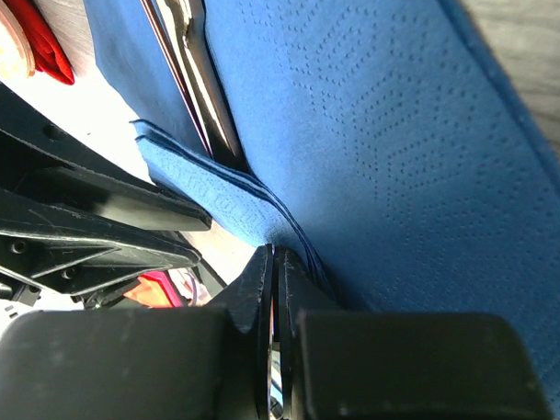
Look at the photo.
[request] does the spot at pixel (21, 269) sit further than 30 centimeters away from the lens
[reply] nope
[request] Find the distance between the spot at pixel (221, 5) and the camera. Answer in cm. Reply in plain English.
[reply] The camera is separated from the spot at pixel (221, 5) by 8.2 centimeters.
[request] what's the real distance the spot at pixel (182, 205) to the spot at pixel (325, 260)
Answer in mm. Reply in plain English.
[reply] The 3D distance between the spot at pixel (182, 205) and the spot at pixel (325, 260) comes to 91 millimeters.
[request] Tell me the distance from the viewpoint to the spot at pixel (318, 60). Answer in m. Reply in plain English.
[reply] Seen from the camera, the spot at pixel (318, 60) lies at a depth of 0.068 meters.
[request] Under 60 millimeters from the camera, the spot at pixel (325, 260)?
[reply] nope
